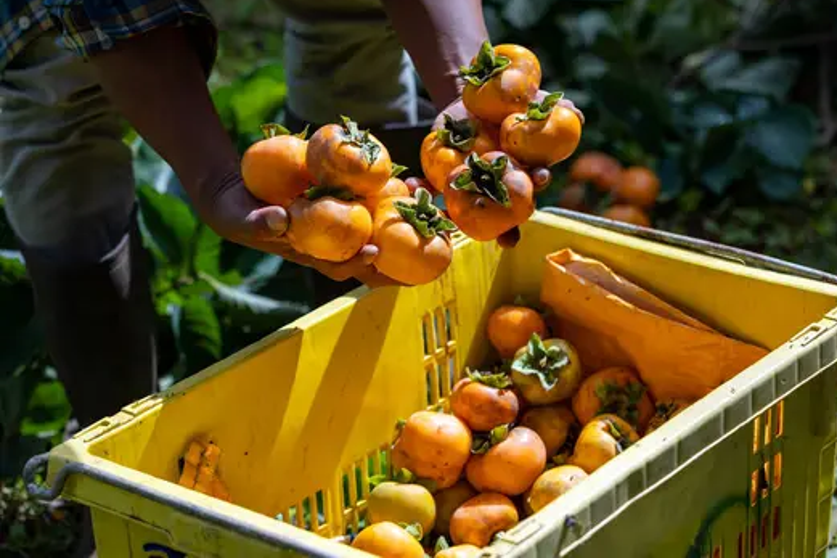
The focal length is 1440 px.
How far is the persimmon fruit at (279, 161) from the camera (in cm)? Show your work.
Edges: (276, 124), (276, 206)
Physical size ≈ 10.6 cm
Size in pixels = 206 - 124 = 82 px
Depth = focal length * physical size / size in pixels = 1440 * 10.6 / 82 = 186.1 cm
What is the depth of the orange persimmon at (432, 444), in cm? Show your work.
Edges: (399, 429), (467, 462)
Physical size ≈ 11.5 cm
Size in pixels = sqrt((467 - 399)^2 + (462 - 429)^2) = 76 px
Depth = focal length * physical size / size in pixels = 1440 * 11.5 / 76 = 217.9 cm
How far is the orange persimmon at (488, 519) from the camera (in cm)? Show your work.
Edges: (453, 543), (511, 499)
Physical size ≈ 10.8 cm
Size in pixels = sqrt((511 - 453)^2 + (543 - 499)^2) = 73 px
Depth = focal length * physical size / size in pixels = 1440 * 10.8 / 73 = 213.0 cm
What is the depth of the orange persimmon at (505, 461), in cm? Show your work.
Edges: (474, 489), (544, 442)
Physical size ≈ 12.7 cm
Size in pixels = sqrt((544 - 474)^2 + (489 - 442)^2) = 84 px
Depth = focal length * physical size / size in pixels = 1440 * 12.7 / 84 = 217.7 cm
